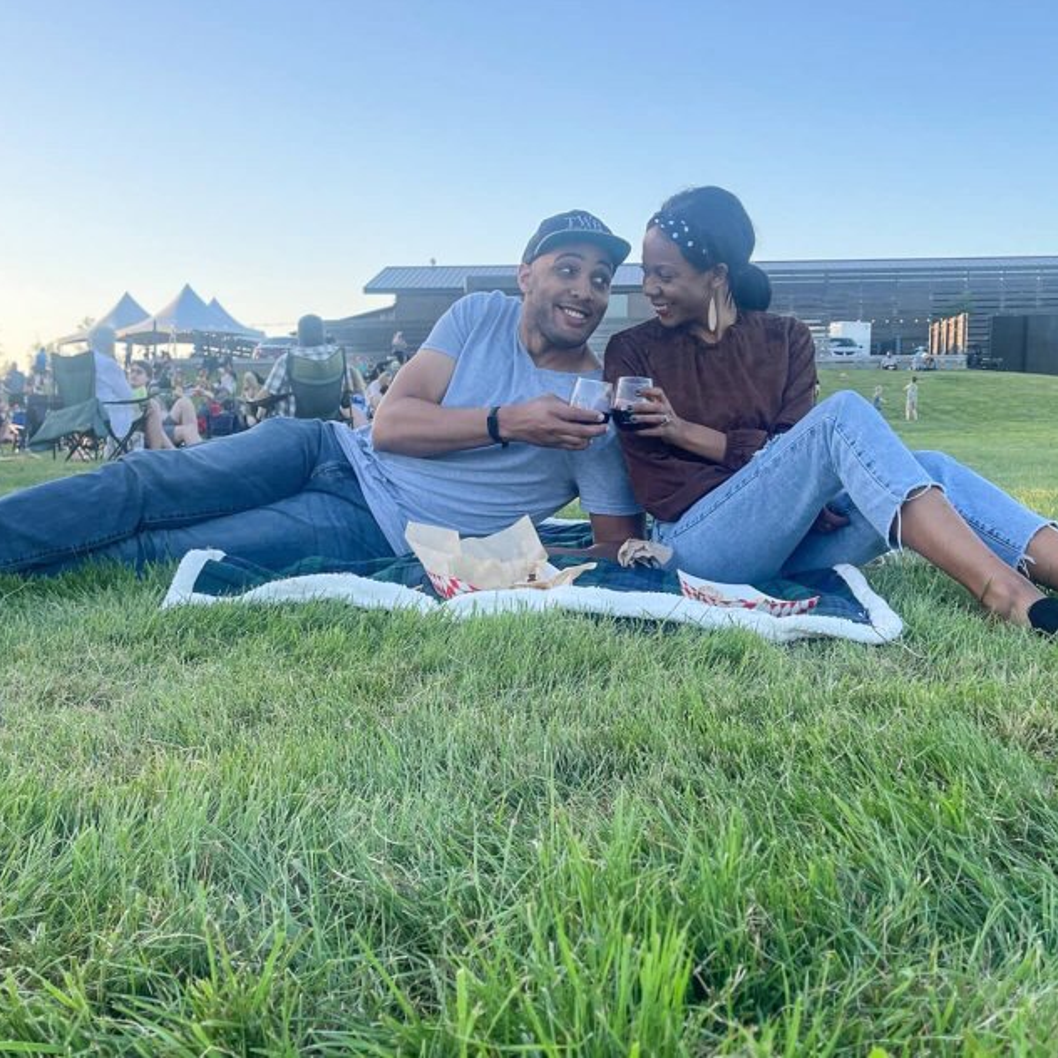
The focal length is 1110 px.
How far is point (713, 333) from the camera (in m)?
2.136
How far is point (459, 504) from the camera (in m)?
2.282
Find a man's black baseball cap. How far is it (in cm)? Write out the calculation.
Pixel: (575, 233)
Edge pixels: (534, 235), (626, 241)
Span in pixels = √((626 - 534)² + (241 - 235)²) = 92 px
Real span ≈ 17.6 cm
Depth = focal length × real span / span in pixels = 1110 × 17.6 / 92 = 212.3 cm
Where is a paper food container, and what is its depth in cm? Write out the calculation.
Pixel: (486, 559)
Edge pixels: (409, 548), (591, 568)
Span in pixels = √((591 - 409)² + (568 - 548)²) = 183 px
Real span ≈ 34.2 cm
Depth = focal length × real span / span in pixels = 1110 × 34.2 / 183 = 207.4 cm
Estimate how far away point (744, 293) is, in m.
2.160
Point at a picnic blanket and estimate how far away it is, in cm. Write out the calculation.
Pixel: (591, 595)
Edge pixels: (174, 578), (899, 620)
Span in pixels = √((899 - 174)² + (620 - 578)²) = 726 px
Real span ≈ 124.1 cm
Depth = focal length × real span / span in pixels = 1110 × 124.1 / 726 = 189.7 cm
